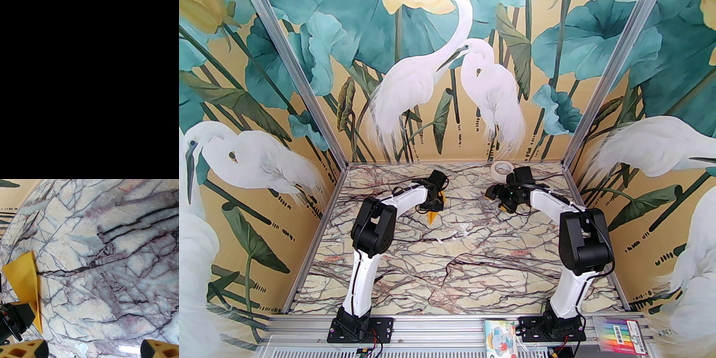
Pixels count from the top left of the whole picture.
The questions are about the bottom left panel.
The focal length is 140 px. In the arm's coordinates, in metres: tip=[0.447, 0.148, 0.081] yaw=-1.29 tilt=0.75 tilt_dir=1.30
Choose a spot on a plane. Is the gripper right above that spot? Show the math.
Plane: pixel (24, 276)
Going straight down, the gripper lands at: (140, 304)
Error right in the image: about -0.272 m
Error up in the image: about 0.005 m
Image right, in the arm's axes = (cos(yaw), sin(yaw)) = (cos(-1.29), sin(-1.29)) = (0.277, -0.961)
Image up, in the arm's axes = (-sin(yaw), cos(yaw)) = (0.961, 0.277)
Move = error right * image right + error up * image up = -0.272 * (0.277, -0.961) + 0.005 * (0.961, 0.277) = (-0.071, 0.263) m
New position = tip + move = (0.447, 0.148) + (-0.071, 0.263) = (0.376, 0.411) m
Distance to move = sqrt((-0.071)^2 + 0.263^2) = 0.272 m
Lined up (within 0.02 m)? 0.272 >= 0.02, so no
